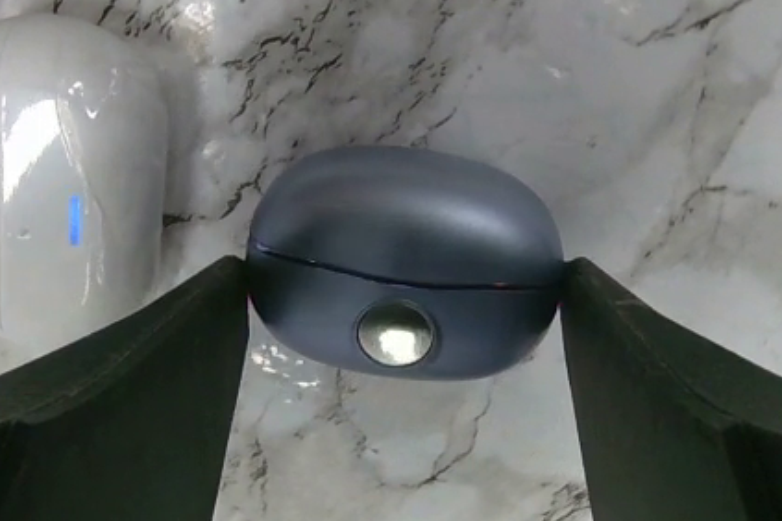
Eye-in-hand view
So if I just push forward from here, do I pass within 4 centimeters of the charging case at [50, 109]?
no

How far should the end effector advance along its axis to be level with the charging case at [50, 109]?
0.8 centimeters

